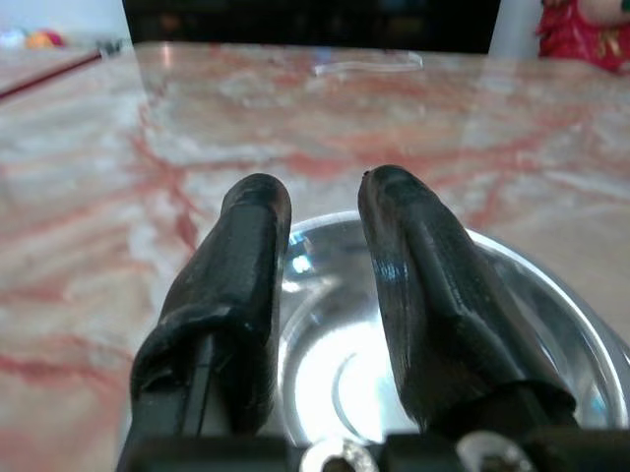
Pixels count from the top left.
Please tell me whether the surface at (299, 175) or the surface at (80, 322) is farther from the camera. Answer in a sentence.
The surface at (299, 175) is further.

how far away is the surface at (585, 141) from the camera in this shot
Answer in a sentence.
That's 15.9 in.

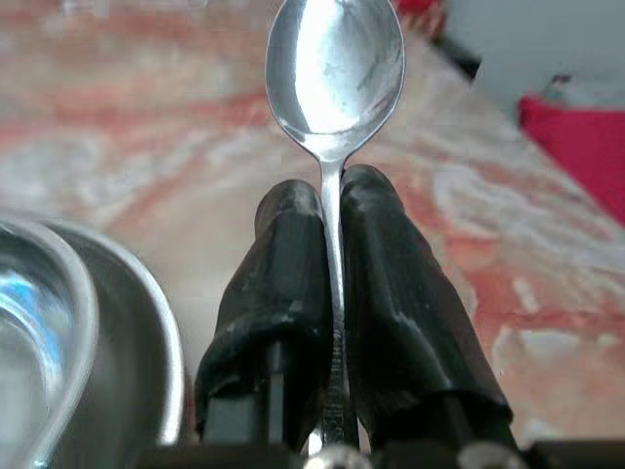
Please tell me whether the surface at (42, 341) or the surface at (56, 141) is farther from the camera. Answer in a sentence.
The surface at (56, 141) is further.

how far away is the surface at (250, 94) from the camera in this shot
Answer in a sentence.
That's 14.4 in.

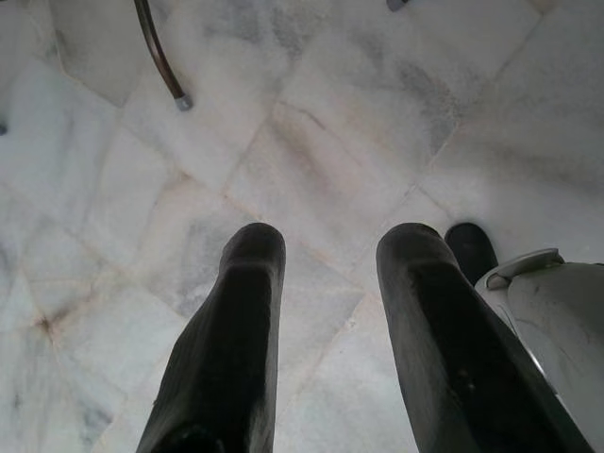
Please tell me whether the surface at (112, 276) or the surface at (579, 116) is farther from the camera. Answer in a sentence.
The surface at (112, 276) is further.

how far away is the surface at (544, 92) from the camera in this shot
Answer in a sentence.
That's 21.1 in.

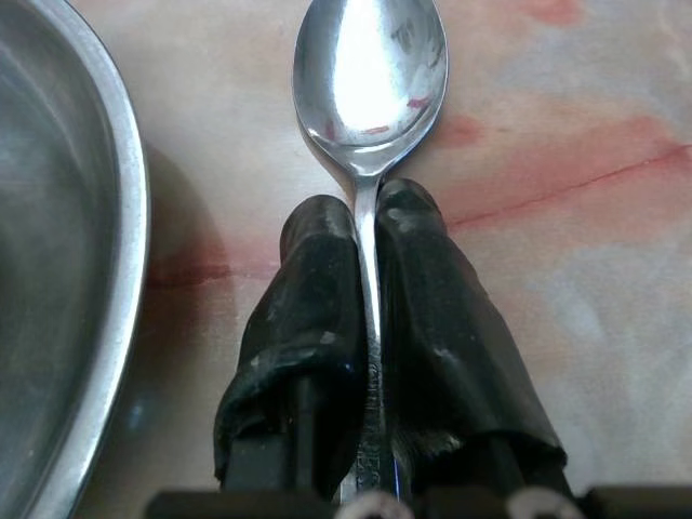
Please tell me whether the surface at (354, 451) or the surface at (614, 303) is farther from the camera. Answer in a sentence.
The surface at (614, 303) is further.

how far away is the surface at (360, 53) from the camera in this shot
Answer in a sentence.
That's 4.2 in.

